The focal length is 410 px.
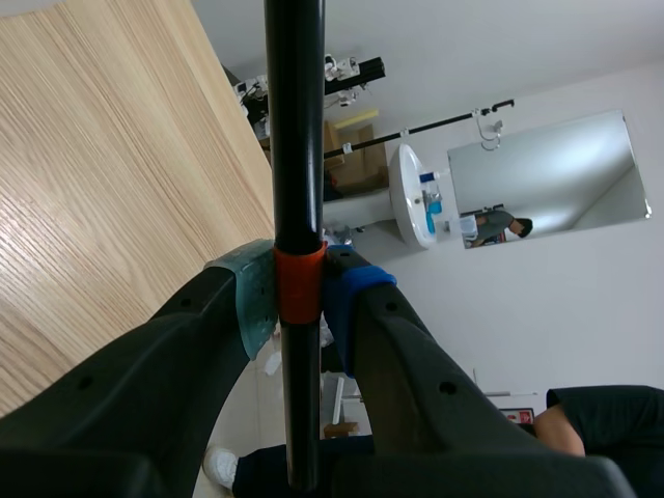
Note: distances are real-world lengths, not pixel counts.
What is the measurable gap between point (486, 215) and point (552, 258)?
17.92 inches

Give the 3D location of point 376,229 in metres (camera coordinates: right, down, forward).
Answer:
(0.252, -0.113, 2.735)

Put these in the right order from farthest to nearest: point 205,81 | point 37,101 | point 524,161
point 524,161 → point 205,81 → point 37,101

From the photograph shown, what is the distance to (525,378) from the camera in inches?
91.34

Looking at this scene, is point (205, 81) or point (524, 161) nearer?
point (205, 81)

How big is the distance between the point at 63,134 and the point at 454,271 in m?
2.439

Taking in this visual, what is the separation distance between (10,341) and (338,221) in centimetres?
234.0

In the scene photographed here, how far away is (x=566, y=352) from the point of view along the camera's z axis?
226.5 centimetres

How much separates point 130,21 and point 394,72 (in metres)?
1.935

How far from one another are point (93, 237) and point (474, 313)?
2420mm

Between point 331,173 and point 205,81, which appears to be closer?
point 205,81

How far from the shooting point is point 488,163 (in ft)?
8.248

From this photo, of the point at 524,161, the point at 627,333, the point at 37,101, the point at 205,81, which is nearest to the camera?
the point at 37,101

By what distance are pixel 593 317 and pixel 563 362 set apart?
300 millimetres

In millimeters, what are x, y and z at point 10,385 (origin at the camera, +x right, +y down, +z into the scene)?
(-208, 88, 254)

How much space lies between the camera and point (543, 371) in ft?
7.524

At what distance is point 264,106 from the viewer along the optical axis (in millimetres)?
1970

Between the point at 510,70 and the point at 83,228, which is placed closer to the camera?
the point at 83,228

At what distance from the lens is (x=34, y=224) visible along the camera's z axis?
0.282m

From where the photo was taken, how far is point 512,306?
2.402 meters

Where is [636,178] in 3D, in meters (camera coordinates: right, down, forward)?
(1.639, -0.372, 2.203)

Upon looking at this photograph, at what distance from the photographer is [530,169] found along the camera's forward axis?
241.8 centimetres

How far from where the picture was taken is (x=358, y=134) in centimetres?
259.3
